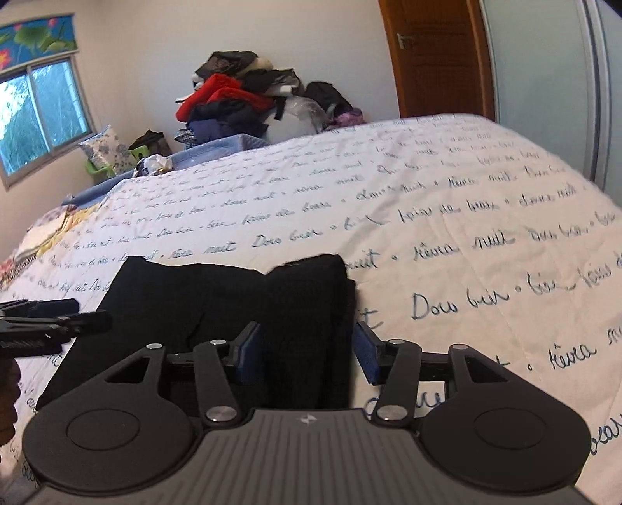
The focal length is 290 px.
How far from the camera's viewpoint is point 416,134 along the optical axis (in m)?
0.523

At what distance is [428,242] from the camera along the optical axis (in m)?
0.246

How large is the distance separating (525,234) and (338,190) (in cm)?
24.5

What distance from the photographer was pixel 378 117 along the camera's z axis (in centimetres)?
222.9

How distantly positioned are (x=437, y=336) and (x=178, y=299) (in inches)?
7.91

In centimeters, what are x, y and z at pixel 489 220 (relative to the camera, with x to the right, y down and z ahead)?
(18.1, -4.1, 24.7)

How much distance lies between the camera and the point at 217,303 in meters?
0.207

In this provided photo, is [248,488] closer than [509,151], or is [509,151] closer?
[248,488]

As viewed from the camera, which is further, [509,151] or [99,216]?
[99,216]

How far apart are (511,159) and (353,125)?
189.5cm

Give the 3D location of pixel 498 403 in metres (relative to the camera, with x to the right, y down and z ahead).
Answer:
(0.045, 0.034, 0.052)

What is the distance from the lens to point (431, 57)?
1.778 metres

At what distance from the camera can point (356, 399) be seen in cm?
13.6

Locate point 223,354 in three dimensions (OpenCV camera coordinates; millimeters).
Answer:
(-30, 32, 95)

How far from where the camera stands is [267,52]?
1.977 m

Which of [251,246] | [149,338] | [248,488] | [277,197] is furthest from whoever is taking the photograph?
[277,197]

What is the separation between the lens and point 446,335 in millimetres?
167

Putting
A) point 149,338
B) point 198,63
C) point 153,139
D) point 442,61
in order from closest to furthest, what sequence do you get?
point 149,338
point 442,61
point 198,63
point 153,139

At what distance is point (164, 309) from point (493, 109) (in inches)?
62.37

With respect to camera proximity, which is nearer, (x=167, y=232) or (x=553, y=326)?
(x=553, y=326)

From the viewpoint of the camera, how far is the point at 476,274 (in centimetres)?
20.0

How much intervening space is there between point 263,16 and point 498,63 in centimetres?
192.5

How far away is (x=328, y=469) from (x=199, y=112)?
2.122 meters
